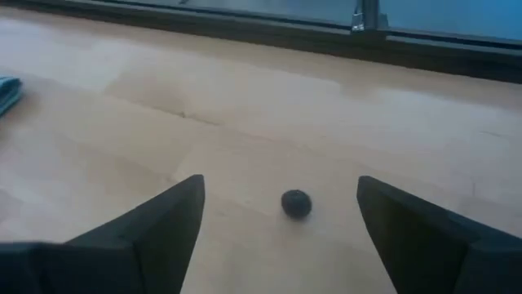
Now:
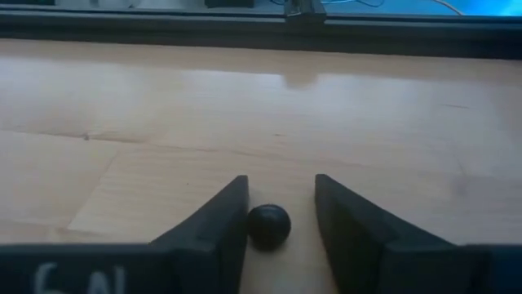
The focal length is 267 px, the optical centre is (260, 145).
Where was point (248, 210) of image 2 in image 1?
on the gripper
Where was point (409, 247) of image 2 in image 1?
on the gripper
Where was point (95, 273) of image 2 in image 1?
on the gripper
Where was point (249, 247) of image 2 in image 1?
on the gripper
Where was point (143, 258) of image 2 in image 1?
on the gripper
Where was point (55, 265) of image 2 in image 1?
on the gripper
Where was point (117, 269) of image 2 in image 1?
on the gripper
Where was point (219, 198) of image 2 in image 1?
on the gripper
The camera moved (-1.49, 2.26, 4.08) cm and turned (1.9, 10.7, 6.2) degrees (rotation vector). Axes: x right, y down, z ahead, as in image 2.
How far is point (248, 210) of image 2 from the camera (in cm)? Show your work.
Match in image 1: it moves with the camera, so can't triangulate
Depth by eye ≈ 9.3 cm
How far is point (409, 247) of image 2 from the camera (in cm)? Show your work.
Match in image 1: it moves with the camera, so can't triangulate
Depth by eye ≈ 5.6 cm
